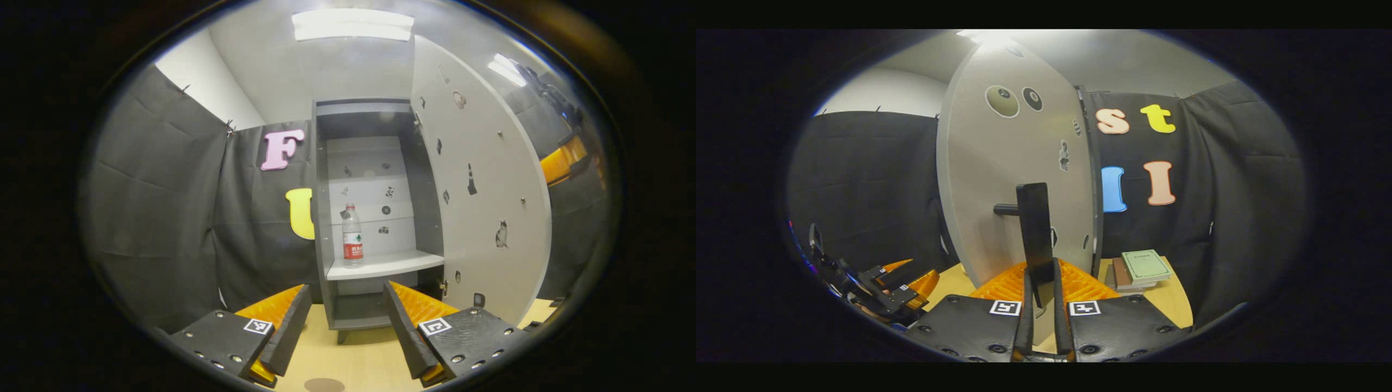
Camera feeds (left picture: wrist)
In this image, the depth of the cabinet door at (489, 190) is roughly 25.3 cm.
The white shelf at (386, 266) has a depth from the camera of 50.6 cm.
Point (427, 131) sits 48.8 cm from the camera.
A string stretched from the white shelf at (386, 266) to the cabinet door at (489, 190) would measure 39.2 cm.
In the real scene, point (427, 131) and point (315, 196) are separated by 42.7 cm, point to point.
